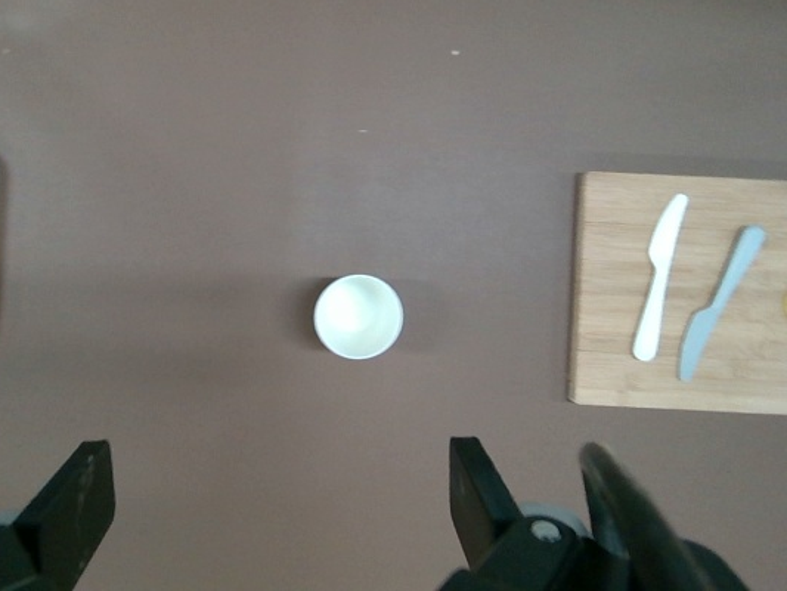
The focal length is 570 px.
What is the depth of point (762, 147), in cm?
58.9
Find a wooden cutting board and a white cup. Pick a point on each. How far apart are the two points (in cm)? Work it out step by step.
Wooden cutting board: pixel (743, 368), depth: about 57.2 cm
White cup: pixel (359, 311), depth: about 58.6 cm
Gap in the image plane: about 39.2 cm
Depth gap = 58.6 - 57.2 = 1.4 cm
Total distance = sqrt(gap in the image plane^2 + depth gap^2) = sqrt(39.2^2 + 1.4^2) = 39.2 cm
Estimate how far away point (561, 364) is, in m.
0.589
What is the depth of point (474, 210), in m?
0.591
